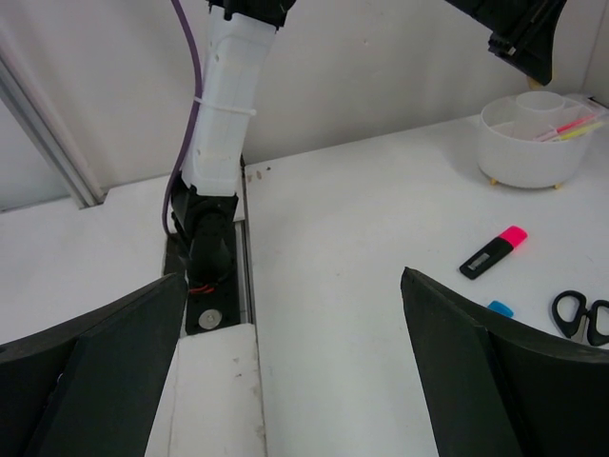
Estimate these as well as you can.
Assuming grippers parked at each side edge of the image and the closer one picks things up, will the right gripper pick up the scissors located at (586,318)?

yes

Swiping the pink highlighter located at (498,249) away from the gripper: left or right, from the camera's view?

right

